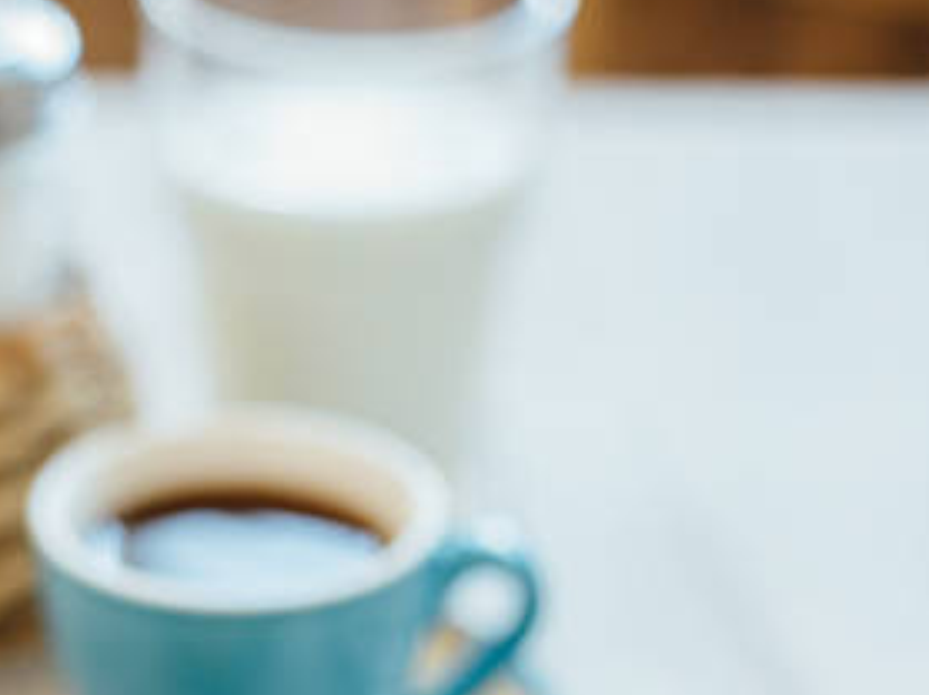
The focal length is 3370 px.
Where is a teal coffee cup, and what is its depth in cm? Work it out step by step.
Location: (269, 646)
Endpoints: (55, 653), (536, 579)
Apparent size = √((536 − 55)² + (653 − 579)²) = 487 px
Physical size ≈ 7.9 cm
Distance from the camera = focal length × physical size ÷ apparent size = 3370 × 7.9 ÷ 487 = 54.7 cm
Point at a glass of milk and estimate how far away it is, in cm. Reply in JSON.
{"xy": [352, 145], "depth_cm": 64.4}
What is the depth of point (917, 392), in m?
0.71
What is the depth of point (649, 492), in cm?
67.8
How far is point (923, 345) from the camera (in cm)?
73.2
